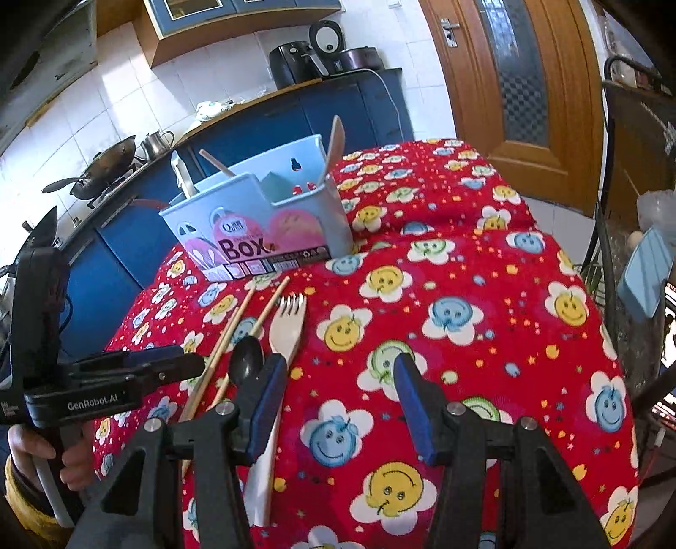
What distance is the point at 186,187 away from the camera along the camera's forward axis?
0.259 meters

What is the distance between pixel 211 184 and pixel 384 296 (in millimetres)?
236

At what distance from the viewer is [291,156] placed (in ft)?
0.750

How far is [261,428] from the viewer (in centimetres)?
7.6

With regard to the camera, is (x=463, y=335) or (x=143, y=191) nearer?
(x=463, y=335)

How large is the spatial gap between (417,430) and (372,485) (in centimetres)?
5.1

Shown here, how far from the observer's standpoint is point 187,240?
0.246m

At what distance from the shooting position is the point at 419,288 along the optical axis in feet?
0.590

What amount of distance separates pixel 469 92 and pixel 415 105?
0.368 m

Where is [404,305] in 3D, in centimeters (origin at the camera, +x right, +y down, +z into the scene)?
(4.5, 0.8, 17.4)

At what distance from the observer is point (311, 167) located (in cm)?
23.5

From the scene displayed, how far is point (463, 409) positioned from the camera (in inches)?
2.91

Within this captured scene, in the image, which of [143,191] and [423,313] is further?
[143,191]

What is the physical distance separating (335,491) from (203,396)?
0.414ft

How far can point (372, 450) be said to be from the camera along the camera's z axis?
11.3 centimetres

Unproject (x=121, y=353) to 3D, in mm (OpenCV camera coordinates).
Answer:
(-190, 52, 162)

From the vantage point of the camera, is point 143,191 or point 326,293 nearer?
point 326,293

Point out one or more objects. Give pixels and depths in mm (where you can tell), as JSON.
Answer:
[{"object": "cream fork", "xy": [290, 330], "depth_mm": 178}, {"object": "black spoon", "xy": [247, 359], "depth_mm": 169}, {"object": "light blue utensil box", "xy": [258, 220], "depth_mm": 218}, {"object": "wooden door", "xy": [520, 76]}]
